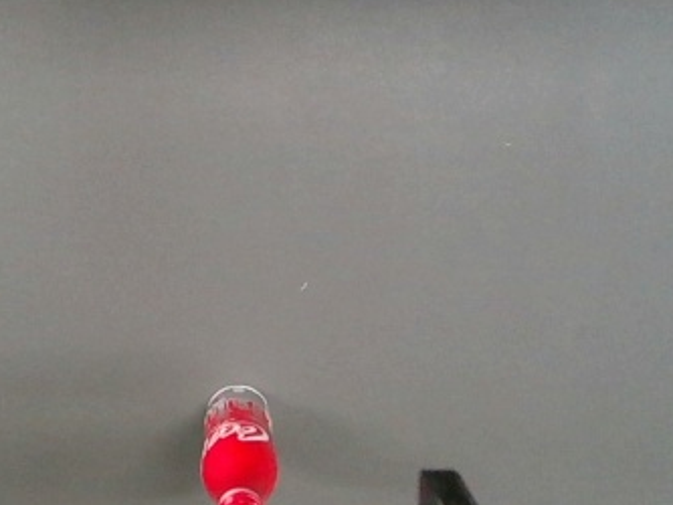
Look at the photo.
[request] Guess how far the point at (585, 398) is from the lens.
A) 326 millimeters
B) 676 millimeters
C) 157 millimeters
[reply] B
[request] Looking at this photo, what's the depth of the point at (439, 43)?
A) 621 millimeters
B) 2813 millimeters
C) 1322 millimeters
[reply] A
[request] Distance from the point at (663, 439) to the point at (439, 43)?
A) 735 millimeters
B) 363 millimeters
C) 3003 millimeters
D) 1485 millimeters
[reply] B
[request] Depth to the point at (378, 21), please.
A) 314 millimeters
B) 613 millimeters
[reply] B
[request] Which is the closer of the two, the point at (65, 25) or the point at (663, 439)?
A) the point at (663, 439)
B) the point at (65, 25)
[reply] B
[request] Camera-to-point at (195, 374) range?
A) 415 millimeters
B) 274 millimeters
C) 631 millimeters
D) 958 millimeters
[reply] C
